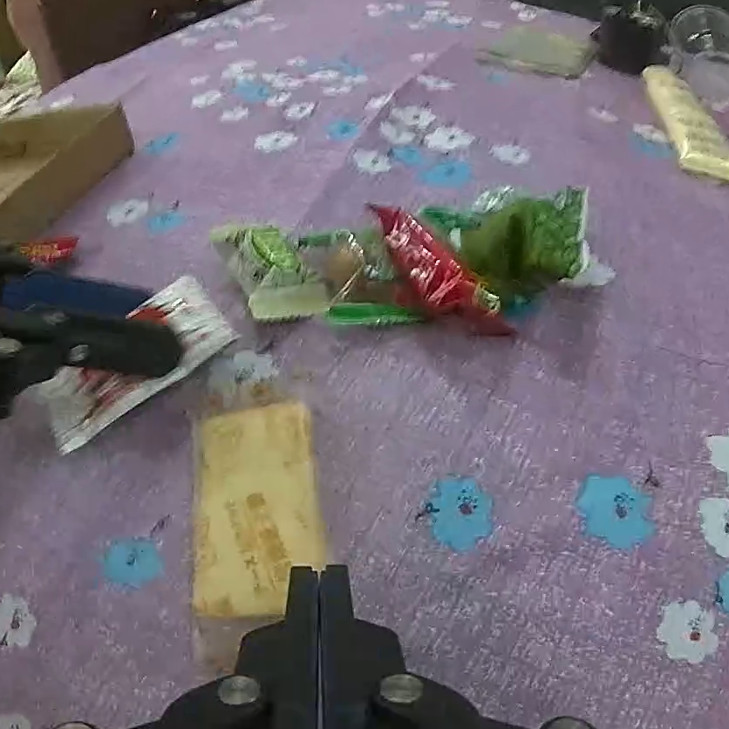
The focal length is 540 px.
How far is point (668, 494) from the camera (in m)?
0.136
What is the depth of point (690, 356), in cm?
16.1
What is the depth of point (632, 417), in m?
0.152
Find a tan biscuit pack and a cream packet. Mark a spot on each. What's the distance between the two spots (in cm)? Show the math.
Tan biscuit pack: pixel (256, 497), depth ≈ 14.8 cm
Cream packet: pixel (697, 131), depth ≈ 22.6 cm
Gap in the image plane ≈ 32.4 cm
Depth gap = 22.6 - 14.8 = 7.8 cm
Straight-line distance = √(gap in the image plane² + depth gap²) = √(32.4² + 7.8²) = 33.3 cm
